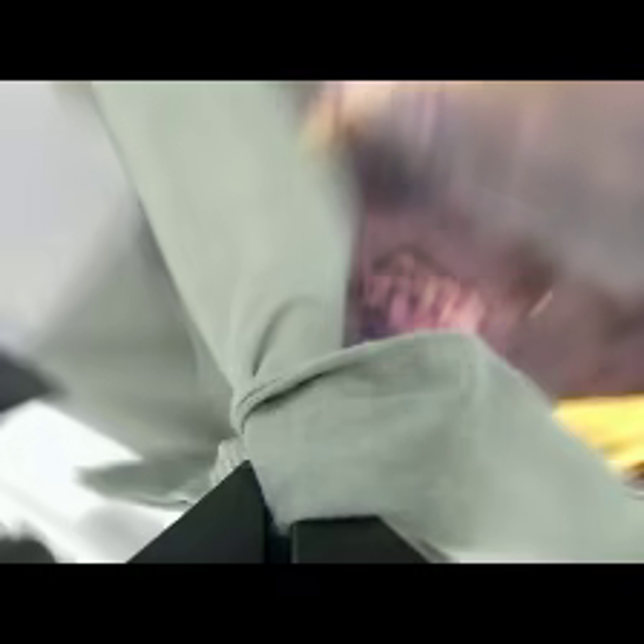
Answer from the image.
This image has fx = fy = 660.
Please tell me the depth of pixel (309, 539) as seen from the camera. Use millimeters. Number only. 134
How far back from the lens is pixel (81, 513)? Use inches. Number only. 24.1
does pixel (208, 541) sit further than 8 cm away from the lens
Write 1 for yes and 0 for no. 1
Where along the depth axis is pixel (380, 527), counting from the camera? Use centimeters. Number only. 14.0
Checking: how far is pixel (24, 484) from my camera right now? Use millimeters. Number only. 647
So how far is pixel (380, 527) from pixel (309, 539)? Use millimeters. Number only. 17
